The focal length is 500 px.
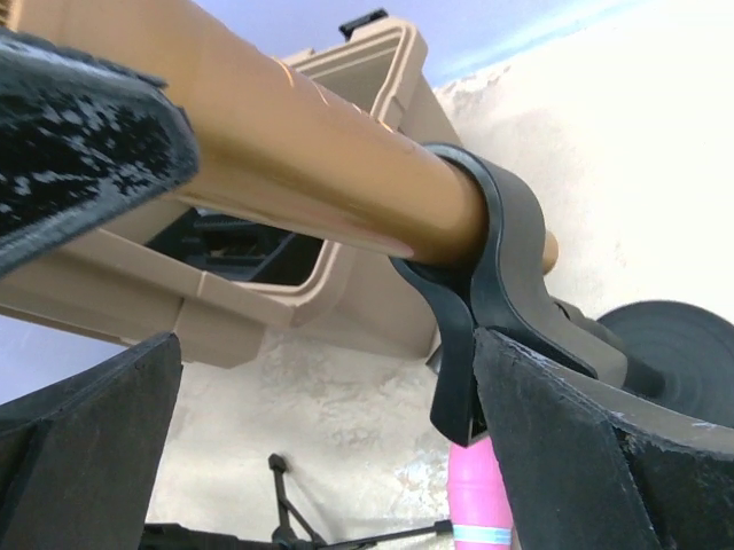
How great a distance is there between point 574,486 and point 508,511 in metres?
0.263

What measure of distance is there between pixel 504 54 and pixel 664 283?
12.98 inches

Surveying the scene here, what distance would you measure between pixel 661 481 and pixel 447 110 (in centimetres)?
54.9

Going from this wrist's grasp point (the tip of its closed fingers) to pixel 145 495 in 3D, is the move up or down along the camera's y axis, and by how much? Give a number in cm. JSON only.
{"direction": "down", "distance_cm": 2.5}

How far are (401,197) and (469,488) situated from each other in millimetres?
257

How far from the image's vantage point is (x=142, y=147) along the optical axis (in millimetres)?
58

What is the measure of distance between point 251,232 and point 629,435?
1.661 ft

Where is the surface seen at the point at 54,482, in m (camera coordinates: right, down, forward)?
(-0.051, 0.034, 0.076)

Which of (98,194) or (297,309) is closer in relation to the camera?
(98,194)

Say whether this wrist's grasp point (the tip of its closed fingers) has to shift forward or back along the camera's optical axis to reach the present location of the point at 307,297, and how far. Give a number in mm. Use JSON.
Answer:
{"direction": "forward", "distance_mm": 148}

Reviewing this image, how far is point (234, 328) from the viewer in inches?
10.19

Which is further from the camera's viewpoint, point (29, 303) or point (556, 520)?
point (29, 303)

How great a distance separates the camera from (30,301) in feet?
0.623

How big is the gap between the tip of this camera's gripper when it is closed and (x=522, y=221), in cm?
7.9

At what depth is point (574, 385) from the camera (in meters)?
0.100

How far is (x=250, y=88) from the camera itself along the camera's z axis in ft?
0.319

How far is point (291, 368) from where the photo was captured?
0.522 m

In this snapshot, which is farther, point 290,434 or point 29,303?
point 290,434

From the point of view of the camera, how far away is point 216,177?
9.9 cm

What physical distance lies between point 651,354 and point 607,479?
29.1 centimetres

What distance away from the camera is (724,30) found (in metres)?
0.427

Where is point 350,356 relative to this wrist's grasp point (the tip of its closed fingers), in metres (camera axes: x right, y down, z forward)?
(-0.004, 0.052, 0.341)

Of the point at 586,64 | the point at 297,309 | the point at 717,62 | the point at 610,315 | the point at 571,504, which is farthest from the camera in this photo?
the point at 586,64

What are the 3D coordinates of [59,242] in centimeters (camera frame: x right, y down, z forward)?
(-3.9, -0.4, 6.0)

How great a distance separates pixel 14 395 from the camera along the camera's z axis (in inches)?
25.44

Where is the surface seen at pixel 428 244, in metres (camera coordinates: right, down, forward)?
(0.018, -0.009, 0.152)

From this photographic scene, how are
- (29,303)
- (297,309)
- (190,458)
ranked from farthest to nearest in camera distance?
(190,458) → (297,309) → (29,303)
